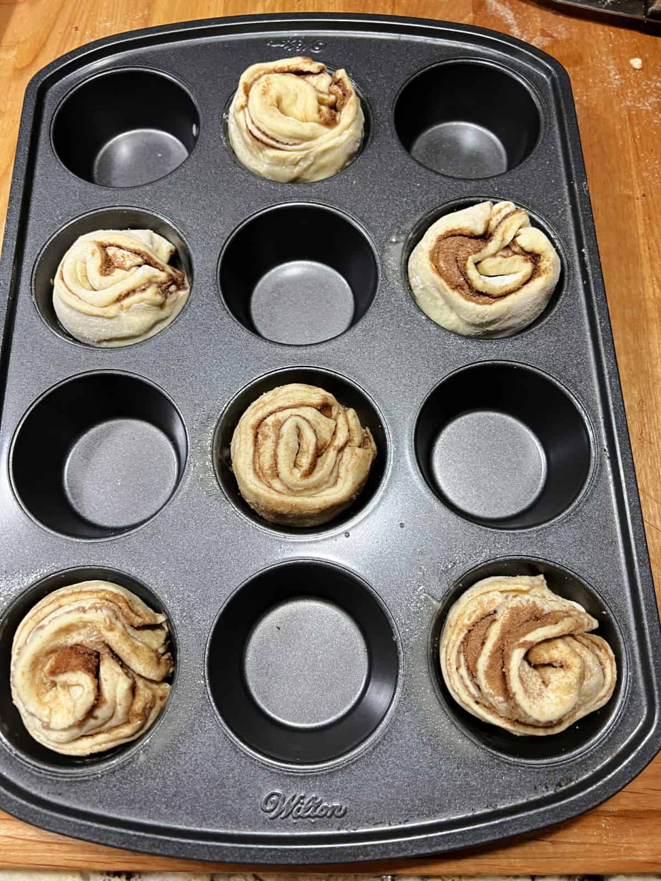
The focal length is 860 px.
### In this picture, how far from the camera is the cinnamon roll dough near (524, 656), in cm? Just the number.
27.9

### The muffin cup well near (302, 663): how wide, in cm? Just the number.
7.0

### how wide the cinnamon roll dough near (524, 656) is, in cm? Just the number.
5.9

### What distance separates the muffin cup well near (302, 663) from the camera, in cm? Just the number.
31.9

